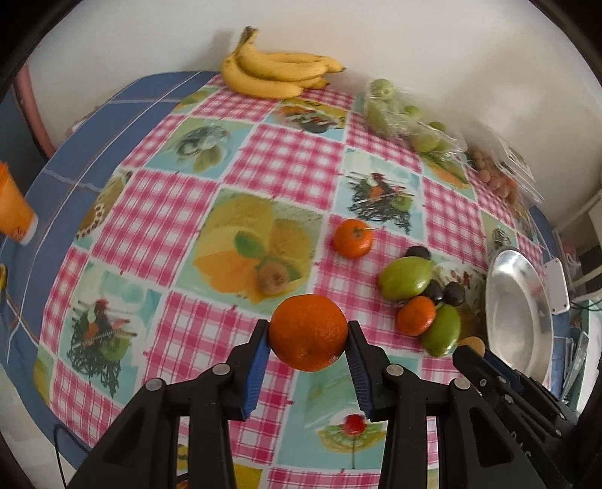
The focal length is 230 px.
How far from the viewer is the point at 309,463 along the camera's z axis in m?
0.14

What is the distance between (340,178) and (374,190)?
44mm

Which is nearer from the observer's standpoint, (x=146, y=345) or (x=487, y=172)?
(x=146, y=345)

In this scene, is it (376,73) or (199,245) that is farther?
(376,73)

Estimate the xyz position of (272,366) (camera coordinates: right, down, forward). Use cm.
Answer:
(-2.5, 8.0, 16.9)

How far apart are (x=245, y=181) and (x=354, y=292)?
0.16 m

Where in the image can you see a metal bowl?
(517, 320)

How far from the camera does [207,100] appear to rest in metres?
0.29

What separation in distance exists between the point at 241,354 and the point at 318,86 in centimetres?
45.3

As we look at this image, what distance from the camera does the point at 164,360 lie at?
0.15 m

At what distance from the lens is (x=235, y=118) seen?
275 mm

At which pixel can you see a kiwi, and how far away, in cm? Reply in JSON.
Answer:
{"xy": [273, 277], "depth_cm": 17.5}

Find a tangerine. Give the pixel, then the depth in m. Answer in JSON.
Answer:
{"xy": [353, 239], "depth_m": 0.194}

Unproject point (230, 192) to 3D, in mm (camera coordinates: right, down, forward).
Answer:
(-78, -76, 224)

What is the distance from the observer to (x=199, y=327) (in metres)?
0.17

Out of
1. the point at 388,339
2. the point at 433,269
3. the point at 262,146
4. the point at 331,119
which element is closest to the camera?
the point at 388,339

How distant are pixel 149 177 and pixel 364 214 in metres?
0.26

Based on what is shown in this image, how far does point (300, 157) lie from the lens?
10.26 inches

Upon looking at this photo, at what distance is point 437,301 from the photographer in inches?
7.82

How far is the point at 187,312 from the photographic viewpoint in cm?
17.3
